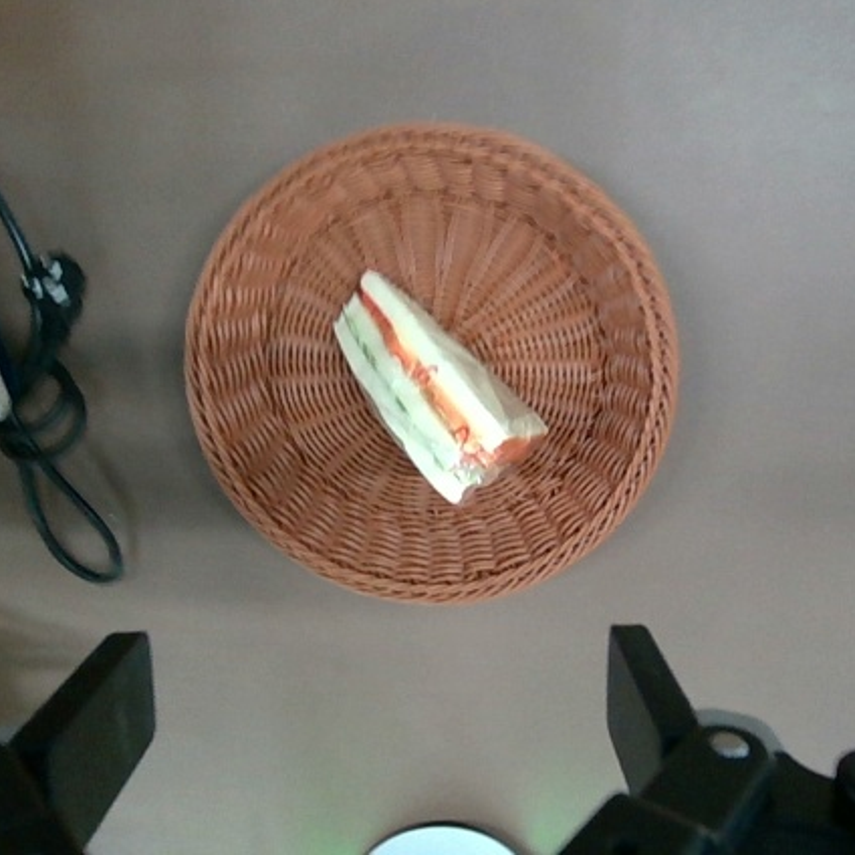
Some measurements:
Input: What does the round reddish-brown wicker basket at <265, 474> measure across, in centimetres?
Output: Probably around 29.0 centimetres.
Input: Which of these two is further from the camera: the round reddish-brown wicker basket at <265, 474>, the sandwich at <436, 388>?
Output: I'd go with the round reddish-brown wicker basket.
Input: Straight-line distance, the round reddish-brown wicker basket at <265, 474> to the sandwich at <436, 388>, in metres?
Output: Estimated: 0.148 metres.
